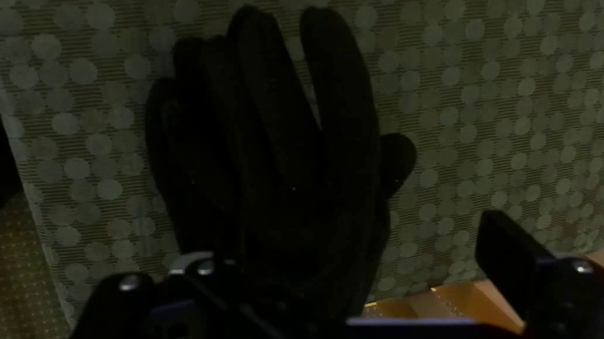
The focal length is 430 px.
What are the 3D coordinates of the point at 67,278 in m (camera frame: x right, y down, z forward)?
(-0.146, 0.068, 0.261)

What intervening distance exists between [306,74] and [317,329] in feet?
0.660

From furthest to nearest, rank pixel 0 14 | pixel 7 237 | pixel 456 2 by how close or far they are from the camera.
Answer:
pixel 7 237
pixel 456 2
pixel 0 14

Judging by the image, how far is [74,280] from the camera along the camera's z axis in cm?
26.3

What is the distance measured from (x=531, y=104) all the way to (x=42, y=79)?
0.315m

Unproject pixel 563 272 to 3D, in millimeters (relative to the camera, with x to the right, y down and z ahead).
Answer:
(69, 27, 116)

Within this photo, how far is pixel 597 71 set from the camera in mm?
327

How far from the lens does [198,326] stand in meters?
0.113

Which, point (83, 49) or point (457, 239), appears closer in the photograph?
point (83, 49)

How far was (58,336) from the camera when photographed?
96.2cm

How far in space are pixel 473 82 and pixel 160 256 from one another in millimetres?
237

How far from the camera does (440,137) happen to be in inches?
11.88

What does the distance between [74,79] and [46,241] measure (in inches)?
3.95

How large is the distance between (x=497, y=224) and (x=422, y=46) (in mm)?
163

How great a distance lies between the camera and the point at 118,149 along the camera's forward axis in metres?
0.245

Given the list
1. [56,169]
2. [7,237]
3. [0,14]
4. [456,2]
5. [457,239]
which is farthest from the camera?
[7,237]

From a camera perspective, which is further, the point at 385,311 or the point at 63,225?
the point at 385,311

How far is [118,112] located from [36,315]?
92.2 centimetres

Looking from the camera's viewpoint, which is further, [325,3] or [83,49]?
[325,3]

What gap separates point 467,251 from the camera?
1.107ft

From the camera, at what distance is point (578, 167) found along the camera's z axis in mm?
348

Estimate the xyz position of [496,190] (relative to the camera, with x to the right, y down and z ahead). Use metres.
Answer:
(0.145, 0.016, 0.328)

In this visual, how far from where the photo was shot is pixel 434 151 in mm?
303
